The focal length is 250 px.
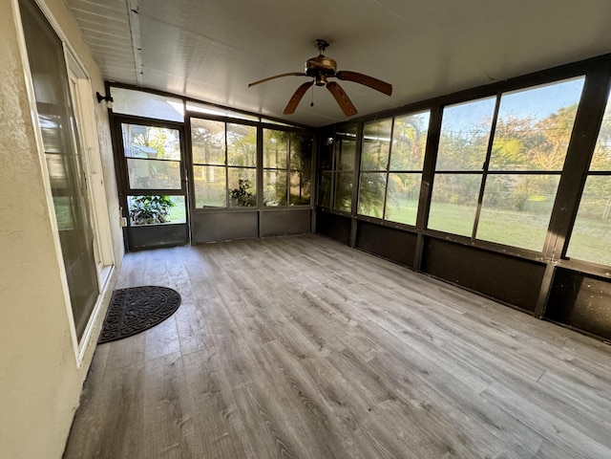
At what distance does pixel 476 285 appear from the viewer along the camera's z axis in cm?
310

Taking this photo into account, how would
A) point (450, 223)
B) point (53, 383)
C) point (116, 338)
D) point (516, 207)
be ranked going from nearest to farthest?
point (53, 383)
point (116, 338)
point (516, 207)
point (450, 223)

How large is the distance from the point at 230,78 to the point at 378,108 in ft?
7.52

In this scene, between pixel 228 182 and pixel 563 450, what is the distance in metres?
4.99

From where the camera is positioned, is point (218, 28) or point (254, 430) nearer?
point (254, 430)

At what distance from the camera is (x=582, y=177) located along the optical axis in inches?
88.5

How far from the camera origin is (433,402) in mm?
1540

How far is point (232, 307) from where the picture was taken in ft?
8.36

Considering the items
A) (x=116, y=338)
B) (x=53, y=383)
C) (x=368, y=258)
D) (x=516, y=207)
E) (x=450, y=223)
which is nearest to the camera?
(x=53, y=383)

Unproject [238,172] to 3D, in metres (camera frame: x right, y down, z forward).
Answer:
(-1.33, -1.12, 4.89)

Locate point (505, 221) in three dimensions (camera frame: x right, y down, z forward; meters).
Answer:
(2.27, -0.09, 2.82)

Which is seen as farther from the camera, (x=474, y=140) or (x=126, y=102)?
(x=126, y=102)

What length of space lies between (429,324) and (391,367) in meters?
0.78

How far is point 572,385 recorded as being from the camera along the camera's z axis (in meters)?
1.72

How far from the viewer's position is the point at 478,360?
1917mm

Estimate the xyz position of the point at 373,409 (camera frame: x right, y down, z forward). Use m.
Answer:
(0.41, 1.07, 1.47)

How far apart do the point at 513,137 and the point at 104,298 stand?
4.50m

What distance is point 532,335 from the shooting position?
2285 millimetres

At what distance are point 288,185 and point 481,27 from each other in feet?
13.5

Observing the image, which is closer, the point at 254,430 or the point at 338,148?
the point at 254,430

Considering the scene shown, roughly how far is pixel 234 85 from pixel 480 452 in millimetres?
4263

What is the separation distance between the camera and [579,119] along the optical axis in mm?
2240

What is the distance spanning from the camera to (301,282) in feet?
10.5
